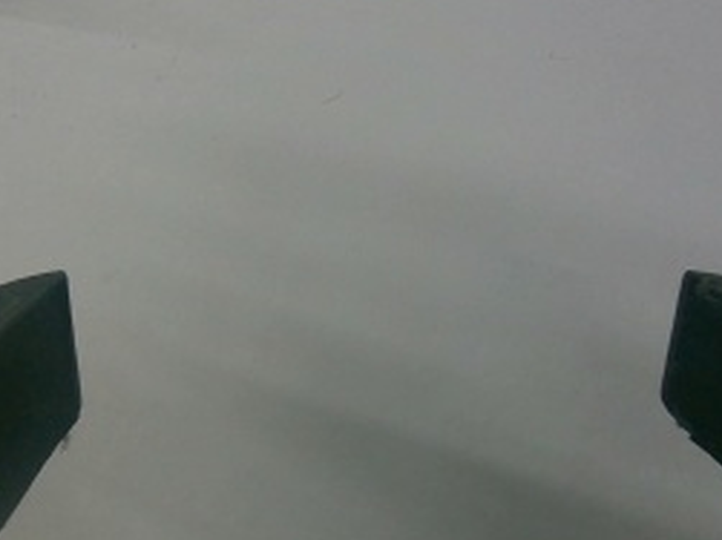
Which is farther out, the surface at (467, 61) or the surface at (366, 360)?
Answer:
surface at (467, 61)
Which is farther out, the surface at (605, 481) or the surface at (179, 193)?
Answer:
surface at (179, 193)
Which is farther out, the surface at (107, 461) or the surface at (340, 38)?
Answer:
surface at (340, 38)
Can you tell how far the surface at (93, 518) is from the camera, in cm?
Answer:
13.2
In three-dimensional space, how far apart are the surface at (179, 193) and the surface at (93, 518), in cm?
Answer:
8.1
